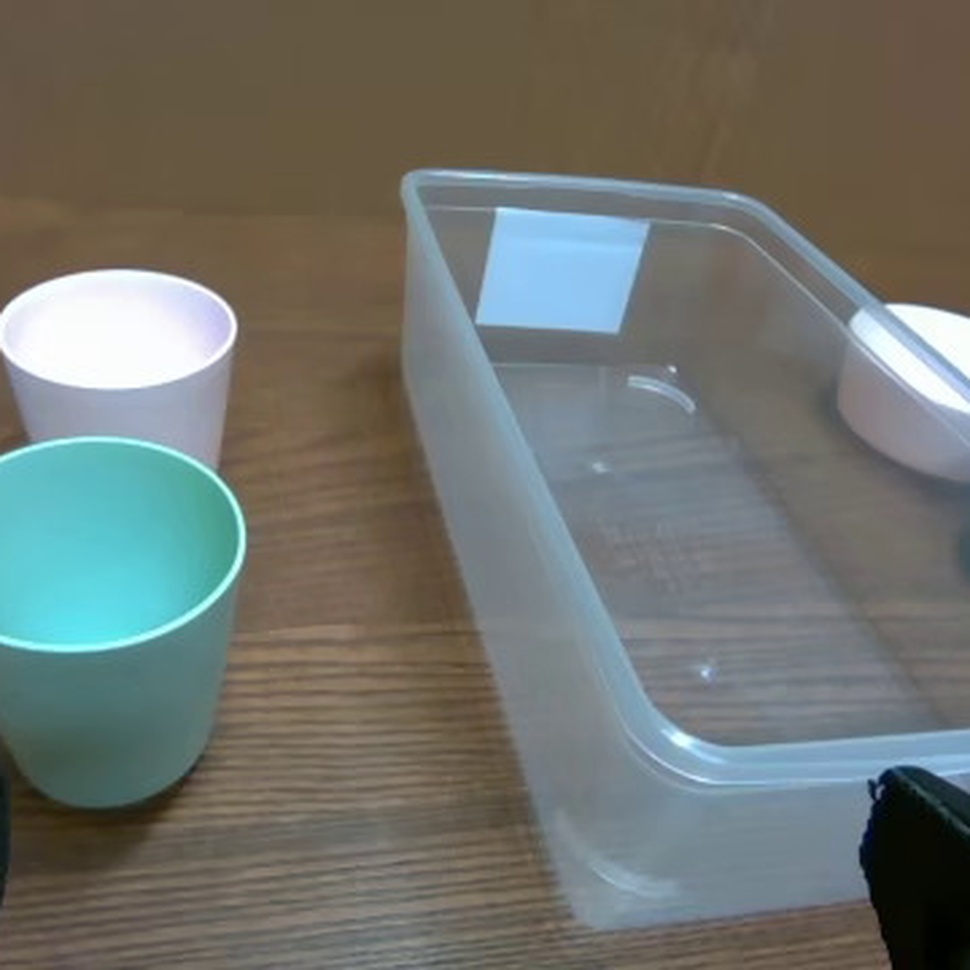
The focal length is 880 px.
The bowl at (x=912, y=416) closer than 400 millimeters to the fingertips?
Yes.
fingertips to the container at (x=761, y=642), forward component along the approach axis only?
The forward offset of the container at (x=761, y=642) from the gripper's fingertips along the tool axis is 20.8 centimeters.
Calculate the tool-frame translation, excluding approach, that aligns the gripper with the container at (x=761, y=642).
The alignment correction needed for the container at (x=761, y=642) in the end effector's frame is 12.3 centimeters right and 13.2 centimeters down.
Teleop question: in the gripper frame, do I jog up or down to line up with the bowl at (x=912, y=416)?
In the gripper's frame, pointing straight at the bowl at (x=912, y=416) requires the gripper to move down.
